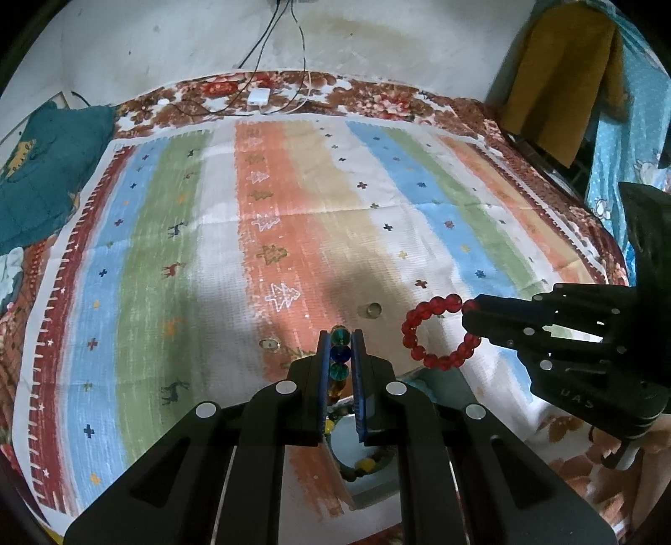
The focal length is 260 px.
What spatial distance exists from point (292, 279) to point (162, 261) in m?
0.19

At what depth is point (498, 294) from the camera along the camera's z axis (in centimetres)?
37.3

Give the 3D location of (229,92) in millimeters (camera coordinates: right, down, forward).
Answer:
(-384, -642, 665)

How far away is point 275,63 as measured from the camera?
711 millimetres

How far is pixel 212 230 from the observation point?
0.35m

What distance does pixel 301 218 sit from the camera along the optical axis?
39.4cm

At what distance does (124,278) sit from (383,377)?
0.37 metres

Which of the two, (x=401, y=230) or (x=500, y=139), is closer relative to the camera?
(x=401, y=230)

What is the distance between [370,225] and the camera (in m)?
0.41

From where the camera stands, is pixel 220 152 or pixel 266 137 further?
pixel 266 137

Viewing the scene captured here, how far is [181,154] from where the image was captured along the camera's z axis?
45.5 centimetres

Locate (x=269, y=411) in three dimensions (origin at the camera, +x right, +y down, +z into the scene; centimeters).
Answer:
(-2.0, 3.7, 6.2)

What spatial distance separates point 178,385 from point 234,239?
21.3 centimetres

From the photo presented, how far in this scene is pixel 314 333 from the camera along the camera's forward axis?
0.29 metres

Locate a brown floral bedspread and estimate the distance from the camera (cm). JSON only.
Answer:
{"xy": [378, 101], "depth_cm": 79.5}

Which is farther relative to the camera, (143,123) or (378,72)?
(378,72)

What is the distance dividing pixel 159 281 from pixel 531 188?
44.00 inches

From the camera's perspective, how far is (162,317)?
0.25 metres
